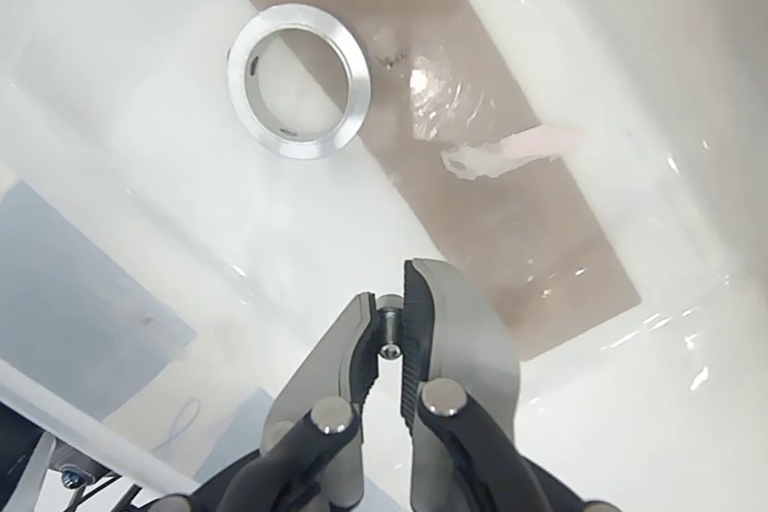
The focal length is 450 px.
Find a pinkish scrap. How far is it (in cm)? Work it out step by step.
Position in the image: (513, 148)
Edges: (448, 169), (580, 136)
Size in pixels = √((580 − 448)² + (169 − 136)²) = 136 px
Real size ≈ 5.0 cm
Depth = focal length × real size / size in pixels = 450 × 5.0 / 136 = 16.5 cm
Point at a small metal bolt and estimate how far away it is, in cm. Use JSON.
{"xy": [386, 334], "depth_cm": 12.5}
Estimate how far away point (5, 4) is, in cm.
14.6
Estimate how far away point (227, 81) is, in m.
0.156
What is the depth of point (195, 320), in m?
0.218
